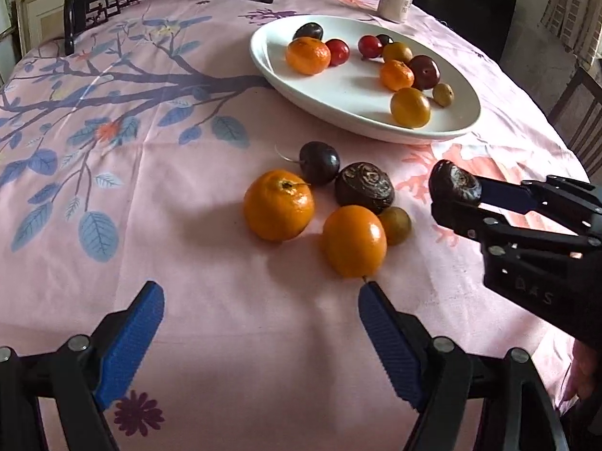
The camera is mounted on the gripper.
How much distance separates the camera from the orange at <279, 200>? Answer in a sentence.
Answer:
The distance from the camera to the orange at <279, 200> is 16 centimeters.
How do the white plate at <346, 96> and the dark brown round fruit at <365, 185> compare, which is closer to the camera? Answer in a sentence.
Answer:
When the white plate at <346, 96> and the dark brown round fruit at <365, 185> are compared by distance to the camera, the closer is the dark brown round fruit.
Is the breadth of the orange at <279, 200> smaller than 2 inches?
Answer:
yes
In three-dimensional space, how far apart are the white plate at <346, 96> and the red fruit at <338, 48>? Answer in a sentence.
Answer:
In the real scene, the white plate at <346, 96> and the red fruit at <338, 48> are separated by 7 centimeters, point to point.
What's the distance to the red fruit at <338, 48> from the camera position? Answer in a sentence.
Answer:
From where the picture was taken, the red fruit at <338, 48> is about 28 centimeters away.
